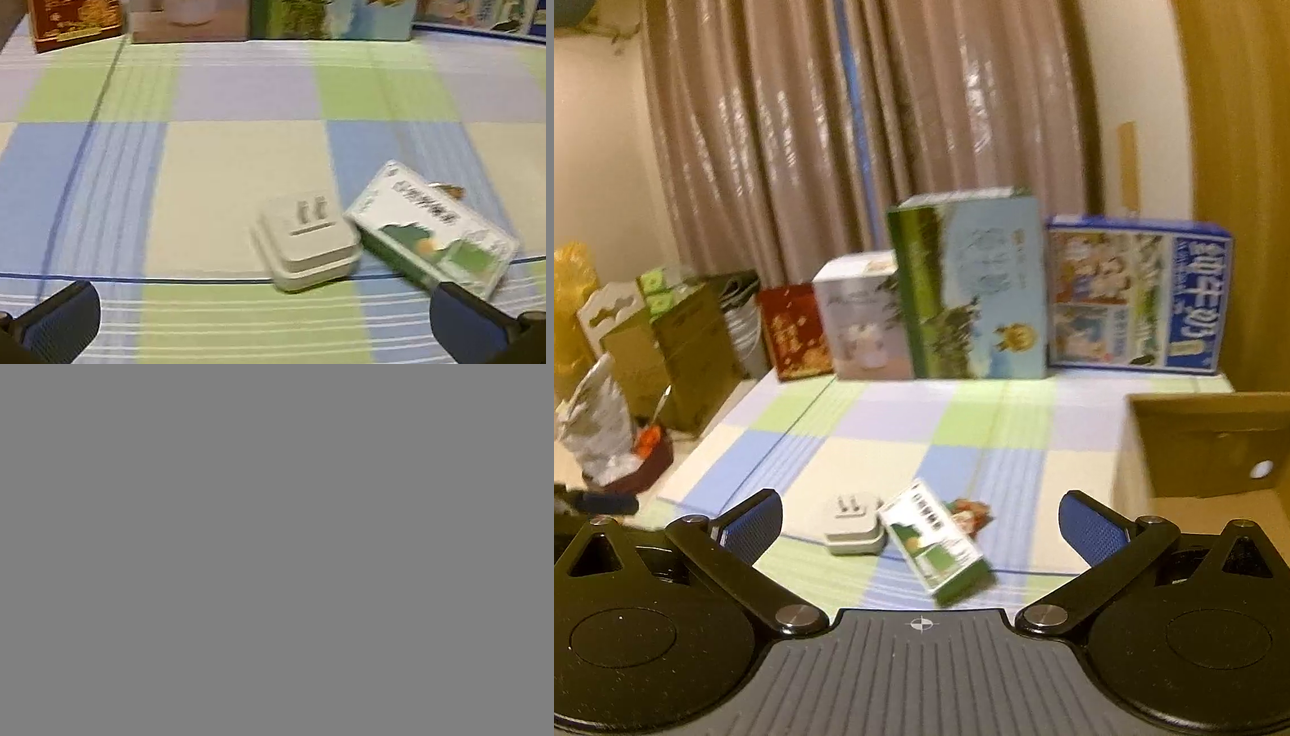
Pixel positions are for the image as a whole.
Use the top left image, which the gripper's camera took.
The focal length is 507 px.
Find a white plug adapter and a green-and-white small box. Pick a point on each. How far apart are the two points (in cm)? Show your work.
White plug adapter: pixel (304, 244), depth: about 32.2 cm
Green-and-white small box: pixel (431, 236), depth: about 32.3 cm
Offset across the image: about 8.6 cm
Depth offset = 32.3 - 32.2 = 0.1 cm
Distance = sqrt(offset across the image^2 + depth offset^2) = sqrt(8.6^2 + 0.1^2) = 8.6 cm
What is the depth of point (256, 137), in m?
0.44
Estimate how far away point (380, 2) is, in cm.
55.1
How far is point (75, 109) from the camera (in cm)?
45.2
